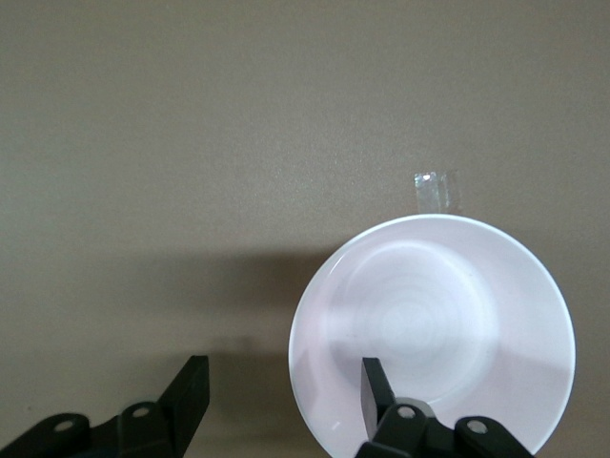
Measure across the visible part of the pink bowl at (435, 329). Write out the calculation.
True size ≈ 12.2 cm
Edges: (289, 337), (572, 332)
Size in pixels = sqrt((572 - 289)^2 + (337 - 332)^2) = 283 px
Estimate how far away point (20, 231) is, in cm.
20.2
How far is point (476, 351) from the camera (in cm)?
19.2
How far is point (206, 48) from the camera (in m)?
0.194
